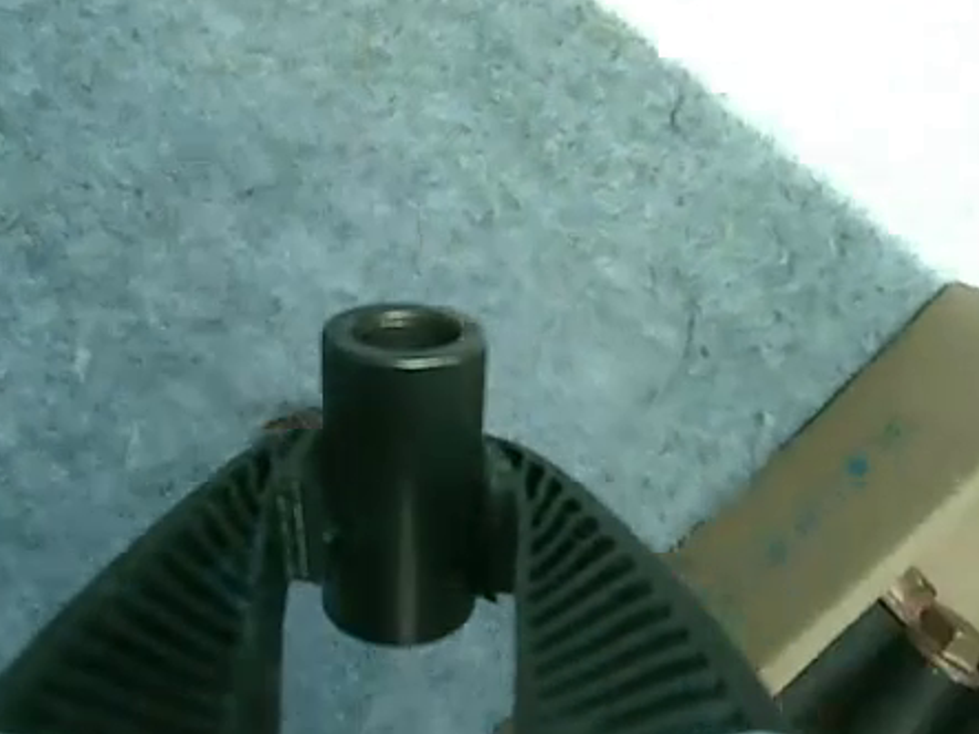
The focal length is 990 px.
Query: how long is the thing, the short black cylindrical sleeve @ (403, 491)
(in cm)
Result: ~3.8 centimetres
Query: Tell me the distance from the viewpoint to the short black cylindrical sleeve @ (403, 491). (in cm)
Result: ~10.5 centimetres
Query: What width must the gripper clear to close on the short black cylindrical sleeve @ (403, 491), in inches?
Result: ~0.7 inches
